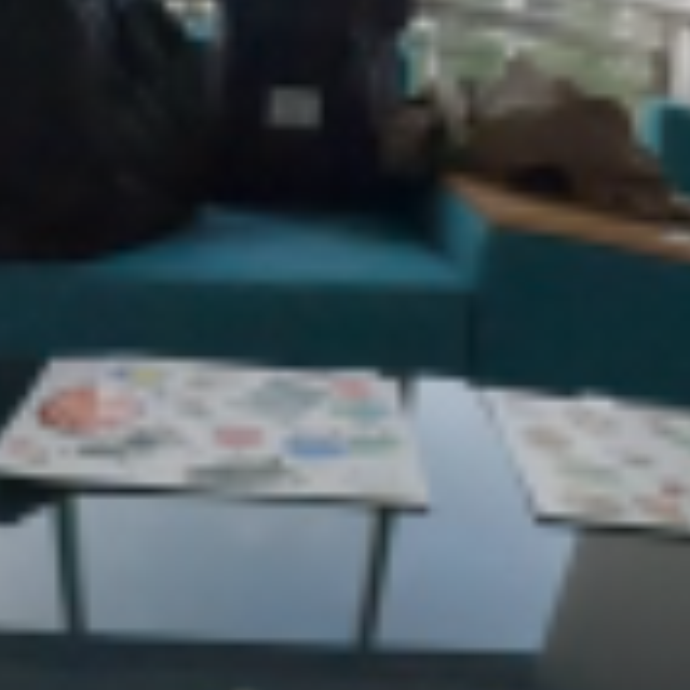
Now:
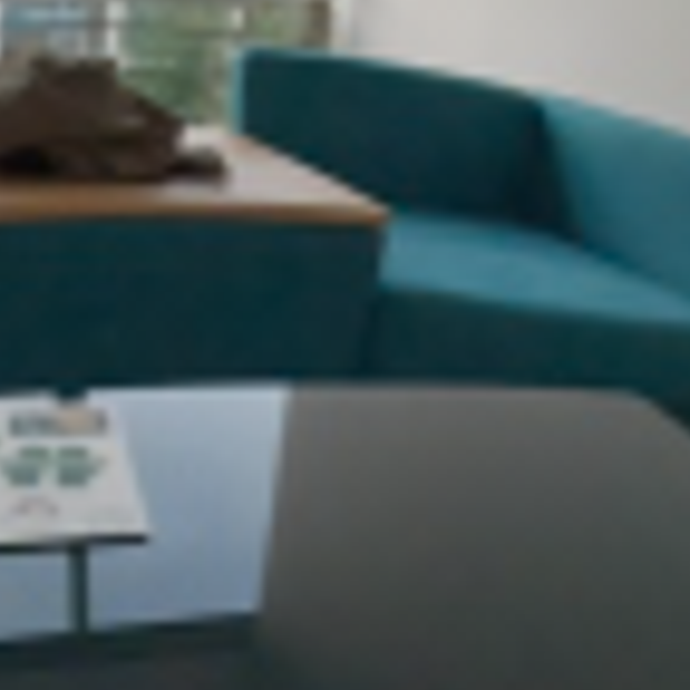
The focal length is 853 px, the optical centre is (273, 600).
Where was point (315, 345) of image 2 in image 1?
out of view
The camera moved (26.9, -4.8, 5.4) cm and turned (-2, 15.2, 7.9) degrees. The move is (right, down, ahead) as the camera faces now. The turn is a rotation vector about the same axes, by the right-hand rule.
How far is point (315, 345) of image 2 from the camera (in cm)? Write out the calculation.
Match in image 1: out of view, so can't triangulate
Depth ≈ 89.1 cm
